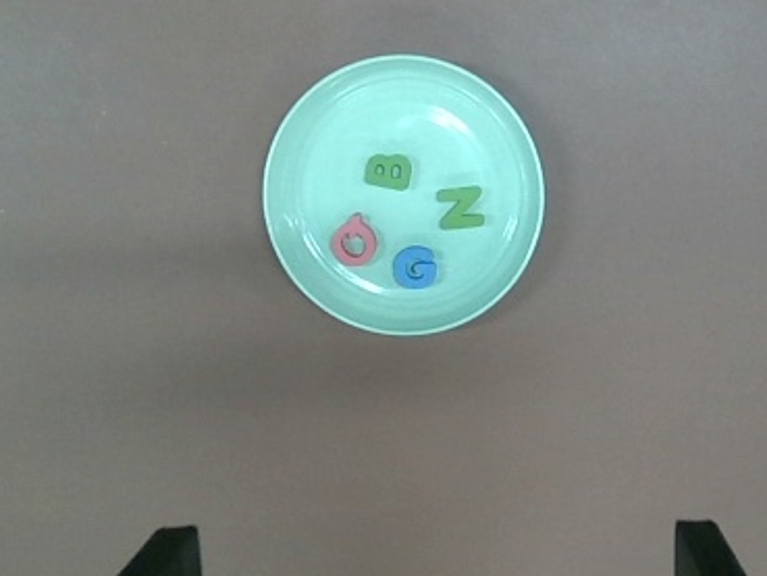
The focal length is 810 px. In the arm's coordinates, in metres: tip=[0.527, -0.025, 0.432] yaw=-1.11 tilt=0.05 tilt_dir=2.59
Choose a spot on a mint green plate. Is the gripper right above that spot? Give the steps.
Mint green plate: pixel (296, 136)
Going straight down, the gripper lands at: (493, 243)
Gap right in the image ≈ -0.139 m
Gap up in the image ≈ 0.080 m
Image right, in the arm's axes = (cos(yaw), sin(yaw)) = (cos(-1.11), sin(-1.11)) = (0.445, -0.896)
Image up, in the arm's axes = (-sin(yaw), cos(yaw)) = (0.896, 0.445)
Move = gap right × image right + gap up × image up = -0.139 × (0.445, -0.896) + 0.080 × (0.896, 0.445) = (0.010, 0.160) m
Target = tip + move = (0.527, -0.025) + (0.010, 0.160) = (0.537, 0.135) m
Length of the move = √(0.010² + 0.160²) = 0.160 m
Lined up (within 0.02 m)? 0.160 ≥ 0.02, so no
